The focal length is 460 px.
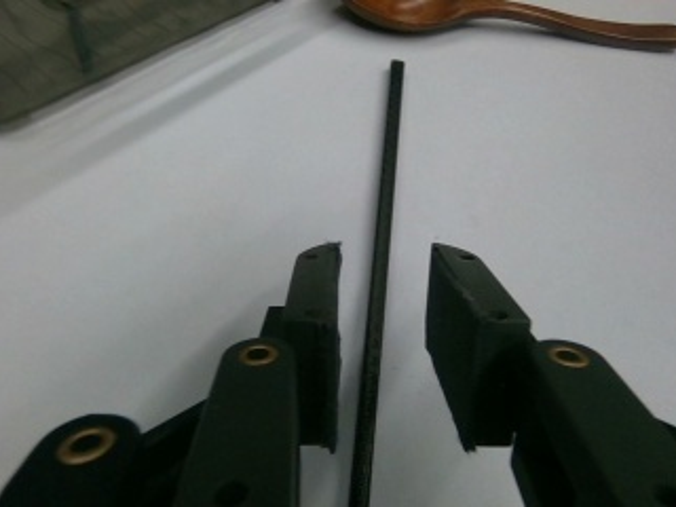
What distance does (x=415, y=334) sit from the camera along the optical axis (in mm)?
139

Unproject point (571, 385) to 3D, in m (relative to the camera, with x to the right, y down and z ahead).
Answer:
(0.033, 0.018, 0.063)

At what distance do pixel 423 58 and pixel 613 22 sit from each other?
0.350 ft

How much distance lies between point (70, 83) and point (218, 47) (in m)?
0.062

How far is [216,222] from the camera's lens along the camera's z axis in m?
0.154

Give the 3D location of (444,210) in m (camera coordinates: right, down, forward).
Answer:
(0.039, -0.016, 0.166)

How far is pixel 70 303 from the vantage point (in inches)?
5.31

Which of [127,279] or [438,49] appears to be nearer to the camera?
[127,279]

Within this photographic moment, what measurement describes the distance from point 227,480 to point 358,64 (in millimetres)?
190

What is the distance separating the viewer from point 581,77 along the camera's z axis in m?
0.215

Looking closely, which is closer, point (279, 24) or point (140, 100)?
point (140, 100)

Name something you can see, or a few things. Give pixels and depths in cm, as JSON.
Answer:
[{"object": "black chopstick", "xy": [387, 159], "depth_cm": 17.4}, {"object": "brown wooden spoon", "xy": [562, 22], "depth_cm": 22.4}]

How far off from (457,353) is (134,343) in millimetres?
93

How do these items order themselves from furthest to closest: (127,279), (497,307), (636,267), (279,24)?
1. (279,24)
2. (636,267)
3. (127,279)
4. (497,307)

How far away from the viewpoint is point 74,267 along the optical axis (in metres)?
0.141

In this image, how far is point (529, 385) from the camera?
6.9 cm

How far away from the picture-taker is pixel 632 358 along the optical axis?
5.59 inches

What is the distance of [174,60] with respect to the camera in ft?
0.636
